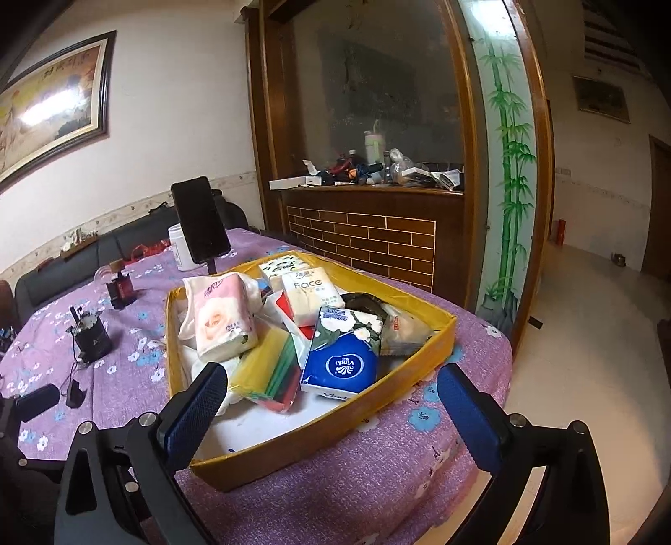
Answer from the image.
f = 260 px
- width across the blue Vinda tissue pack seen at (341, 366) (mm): 51
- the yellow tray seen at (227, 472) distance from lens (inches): 4.5
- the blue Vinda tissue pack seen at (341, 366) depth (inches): 7.0
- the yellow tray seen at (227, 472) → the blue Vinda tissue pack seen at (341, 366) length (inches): 4.2
